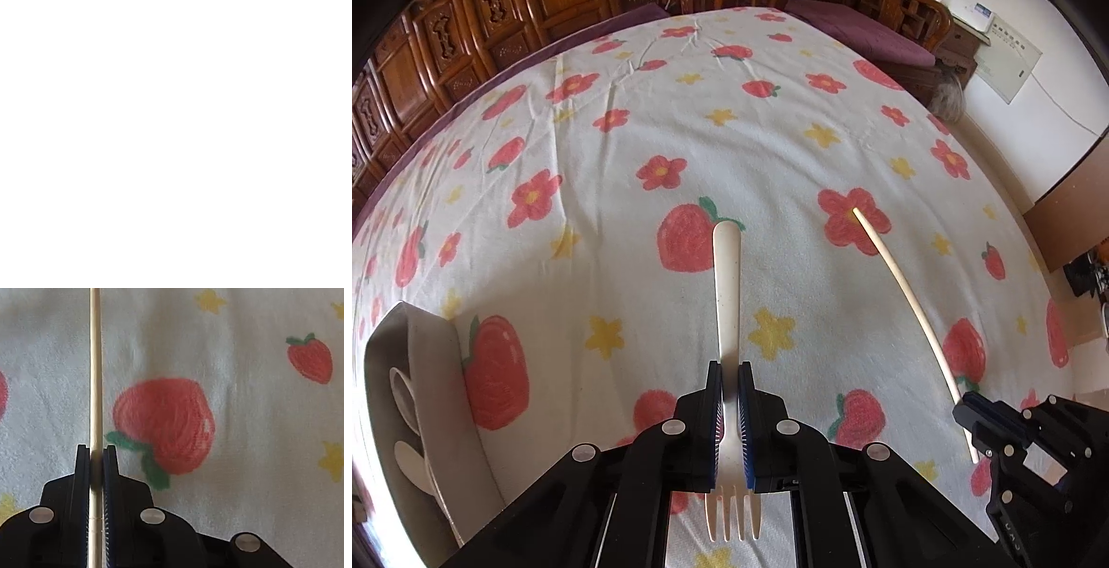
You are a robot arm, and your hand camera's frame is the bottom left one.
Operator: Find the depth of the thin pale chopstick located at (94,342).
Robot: Estimated at 5.7in.
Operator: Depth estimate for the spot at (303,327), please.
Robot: 7.0in, roughly.
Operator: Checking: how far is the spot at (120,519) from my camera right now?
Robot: 3.4in from the camera.
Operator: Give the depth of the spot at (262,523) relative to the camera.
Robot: Depth: 5.3in.
